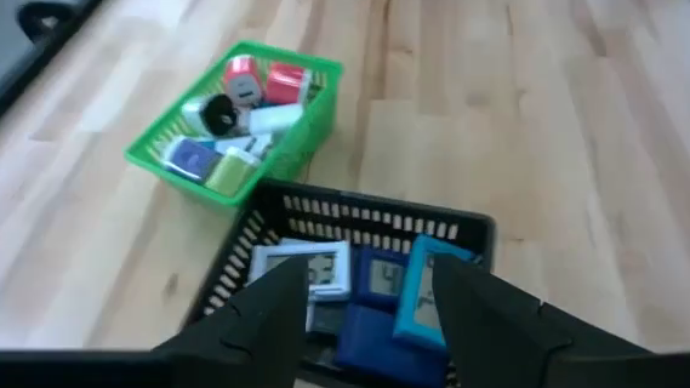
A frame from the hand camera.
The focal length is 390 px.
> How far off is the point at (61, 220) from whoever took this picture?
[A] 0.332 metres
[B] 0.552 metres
[A]
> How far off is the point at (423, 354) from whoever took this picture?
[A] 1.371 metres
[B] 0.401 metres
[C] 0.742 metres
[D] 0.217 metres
[D]
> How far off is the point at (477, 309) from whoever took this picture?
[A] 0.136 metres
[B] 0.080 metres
[B]
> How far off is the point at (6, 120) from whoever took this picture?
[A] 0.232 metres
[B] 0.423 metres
[B]
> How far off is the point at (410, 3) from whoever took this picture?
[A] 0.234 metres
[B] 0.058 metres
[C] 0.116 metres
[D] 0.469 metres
[D]
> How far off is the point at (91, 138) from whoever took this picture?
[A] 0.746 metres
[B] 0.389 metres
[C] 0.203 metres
[B]
